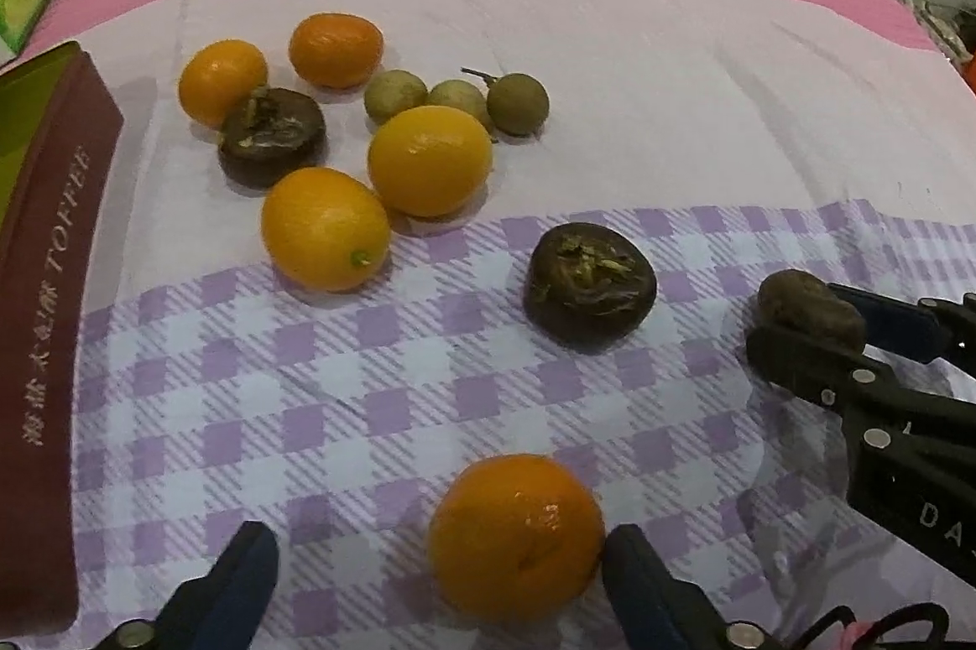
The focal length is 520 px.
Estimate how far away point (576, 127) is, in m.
0.193
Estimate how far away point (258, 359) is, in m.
0.158
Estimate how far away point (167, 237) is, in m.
0.173
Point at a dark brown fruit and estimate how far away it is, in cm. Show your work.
Pixel: (587, 283)
Edges: (535, 247), (638, 324)
Size in the image = sqrt((638 - 535)^2 + (324 - 247)^2) = 129 px
Physical size: about 4.0 cm
Distance = focal length * physical size / size in the image = 520 * 4.0 / 129 = 16.1 cm
